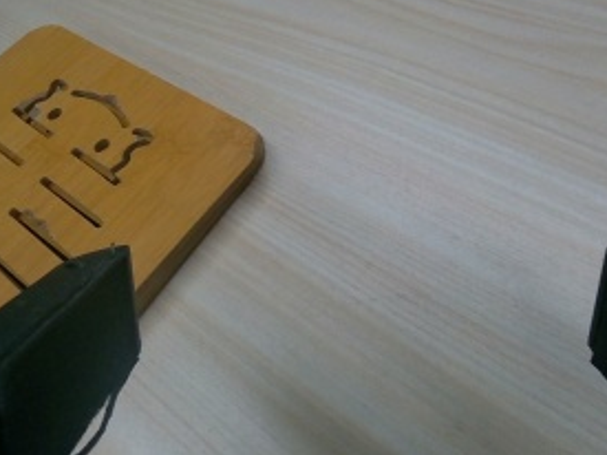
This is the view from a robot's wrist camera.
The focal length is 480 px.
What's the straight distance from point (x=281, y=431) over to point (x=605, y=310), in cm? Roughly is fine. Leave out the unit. 9
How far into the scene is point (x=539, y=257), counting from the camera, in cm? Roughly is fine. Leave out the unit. 14
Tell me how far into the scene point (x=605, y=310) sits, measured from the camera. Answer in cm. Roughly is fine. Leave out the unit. 8
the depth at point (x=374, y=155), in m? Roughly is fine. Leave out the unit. 0.17
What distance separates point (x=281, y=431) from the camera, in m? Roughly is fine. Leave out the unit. 0.13
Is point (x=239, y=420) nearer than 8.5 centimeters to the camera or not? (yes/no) no
